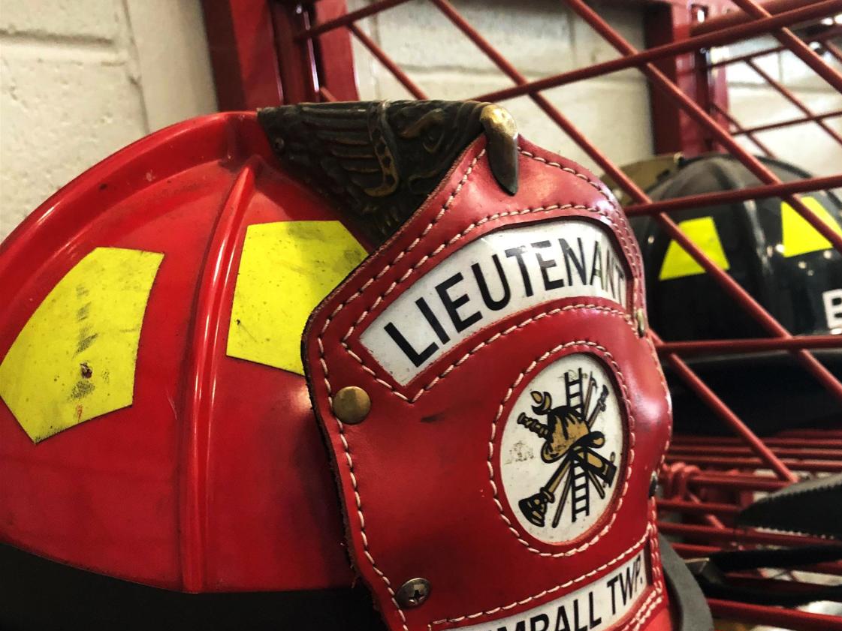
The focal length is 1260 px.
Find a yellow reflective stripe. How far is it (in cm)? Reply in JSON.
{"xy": [286, 286], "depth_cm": 34.3}
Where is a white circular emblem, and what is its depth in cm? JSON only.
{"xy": [562, 448], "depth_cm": 34.4}
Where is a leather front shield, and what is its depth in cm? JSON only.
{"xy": [499, 436], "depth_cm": 33.3}
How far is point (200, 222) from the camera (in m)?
0.36
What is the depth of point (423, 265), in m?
0.33
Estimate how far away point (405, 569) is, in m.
0.33
